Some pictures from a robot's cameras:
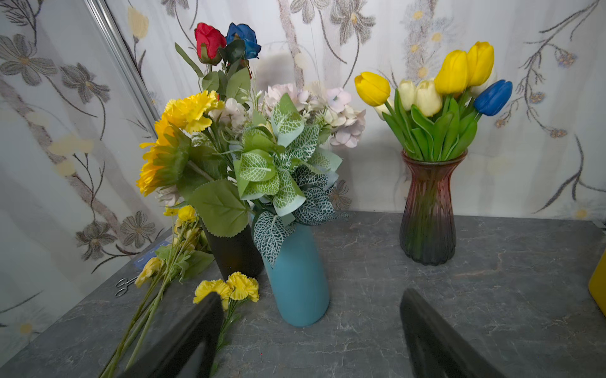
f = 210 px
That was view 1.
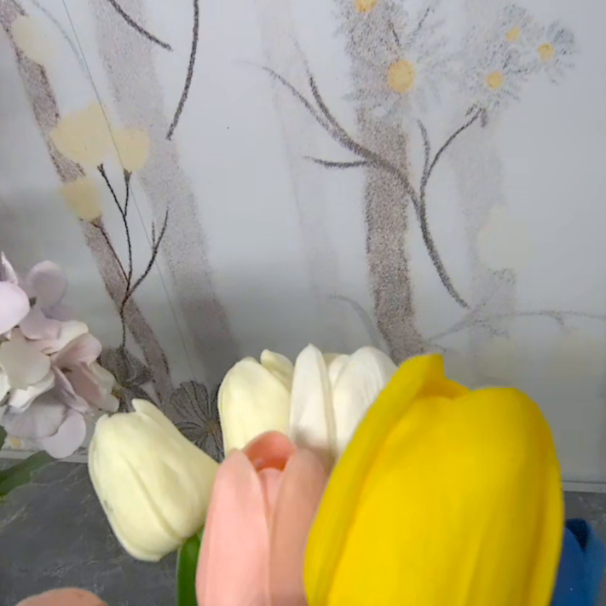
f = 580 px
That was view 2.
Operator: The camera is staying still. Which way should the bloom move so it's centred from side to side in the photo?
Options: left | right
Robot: right
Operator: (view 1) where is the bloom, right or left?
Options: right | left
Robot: right
